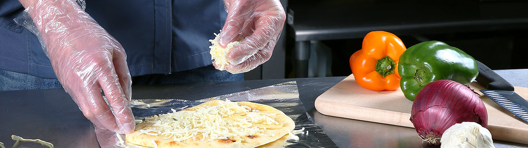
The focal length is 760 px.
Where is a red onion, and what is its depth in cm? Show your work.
Pixel: (445, 109)
Opposite edges: (411, 117), (481, 100)
Size in the image = √((481 - 411)² + (117 - 100)²) = 72 px
Real size ≈ 8.8 cm
Distance from the camera = focal length × real size / size in the image = 760 × 8.8 / 72 = 92.9 cm
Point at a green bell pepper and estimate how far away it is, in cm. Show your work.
Pixel: (434, 66)
Opposite edges: (398, 71), (475, 61)
Size in the image = √((475 - 398)² + (71 - 61)²) = 78 px
Real size ≈ 11.0 cm
Distance from the camera = focal length × real size / size in the image = 760 × 11.0 / 78 = 107.2 cm
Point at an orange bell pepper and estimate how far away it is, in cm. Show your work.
Pixel: (378, 61)
Opposite edges: (370, 89), (386, 31)
Size in the image = √((386 - 370)² + (89 - 31)²) = 60 px
Real size ≈ 9.2 cm
Distance from the camera = focal length × real size / size in the image = 760 × 9.2 / 60 = 116.5 cm
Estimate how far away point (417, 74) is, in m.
1.08
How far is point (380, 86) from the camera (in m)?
1.13
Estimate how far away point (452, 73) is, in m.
1.07
